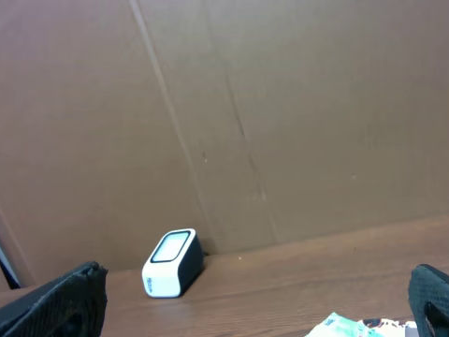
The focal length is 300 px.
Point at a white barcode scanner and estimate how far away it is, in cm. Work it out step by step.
Location: (172, 267)
Edge pixels: (153, 297), (195, 233)
Size in the image = √((195 − 153)² + (297 − 233)²) = 77 px
Physical size ≈ 14.7 cm
Depth = focal length × physical size ÷ size in the image = 300 × 14.7 ÷ 77 = 57.3 cm
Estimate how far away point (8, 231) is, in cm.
86.7
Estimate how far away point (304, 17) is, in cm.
54.6
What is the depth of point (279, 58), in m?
0.575
